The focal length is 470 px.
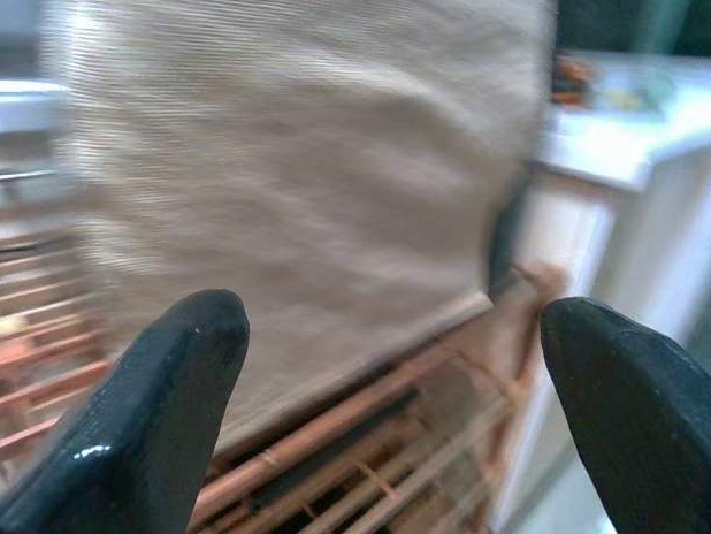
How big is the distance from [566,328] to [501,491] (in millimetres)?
821

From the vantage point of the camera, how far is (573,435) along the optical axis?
3.49 inches

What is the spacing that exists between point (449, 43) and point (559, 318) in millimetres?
218

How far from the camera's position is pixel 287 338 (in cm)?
28.5

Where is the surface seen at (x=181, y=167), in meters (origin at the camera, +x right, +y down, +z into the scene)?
(-0.077, -0.044, 0.207)

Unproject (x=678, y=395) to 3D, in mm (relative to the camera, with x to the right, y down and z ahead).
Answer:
(44, 18, 64)

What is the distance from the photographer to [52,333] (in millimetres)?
424

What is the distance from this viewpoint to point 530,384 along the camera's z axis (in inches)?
27.15

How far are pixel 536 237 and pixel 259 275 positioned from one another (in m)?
0.466

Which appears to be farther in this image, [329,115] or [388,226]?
[388,226]

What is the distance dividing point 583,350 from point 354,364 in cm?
25.6

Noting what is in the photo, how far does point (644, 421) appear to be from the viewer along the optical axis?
0.223 feet

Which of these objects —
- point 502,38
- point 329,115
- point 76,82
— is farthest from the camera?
point 502,38

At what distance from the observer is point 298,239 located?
25.9cm

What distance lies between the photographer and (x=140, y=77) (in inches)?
7.30

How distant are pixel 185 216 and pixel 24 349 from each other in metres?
0.287

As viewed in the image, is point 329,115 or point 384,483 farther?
point 384,483

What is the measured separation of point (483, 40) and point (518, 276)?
29.4 centimetres

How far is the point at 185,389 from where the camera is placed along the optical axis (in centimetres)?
7.0

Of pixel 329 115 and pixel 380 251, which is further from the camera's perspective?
pixel 380 251

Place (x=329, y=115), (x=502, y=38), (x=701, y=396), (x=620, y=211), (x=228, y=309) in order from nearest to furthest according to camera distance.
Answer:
(x=701, y=396), (x=228, y=309), (x=329, y=115), (x=502, y=38), (x=620, y=211)

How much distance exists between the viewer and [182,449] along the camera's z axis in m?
0.070

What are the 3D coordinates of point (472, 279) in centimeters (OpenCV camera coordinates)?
(10.0, 1.1, 40.1)
